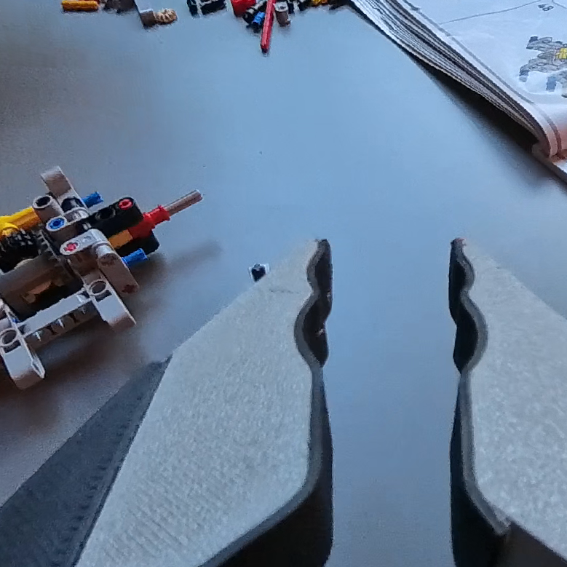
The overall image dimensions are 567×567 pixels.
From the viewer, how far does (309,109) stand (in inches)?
12.16

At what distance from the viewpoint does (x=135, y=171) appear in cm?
29.7

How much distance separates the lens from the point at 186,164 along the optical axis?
0.963 ft

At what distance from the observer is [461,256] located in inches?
4.82

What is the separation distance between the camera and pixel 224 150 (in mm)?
297

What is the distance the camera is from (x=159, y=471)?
0.08 m

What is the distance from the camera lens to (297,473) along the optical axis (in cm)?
7.6

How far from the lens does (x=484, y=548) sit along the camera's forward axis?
0.222 ft
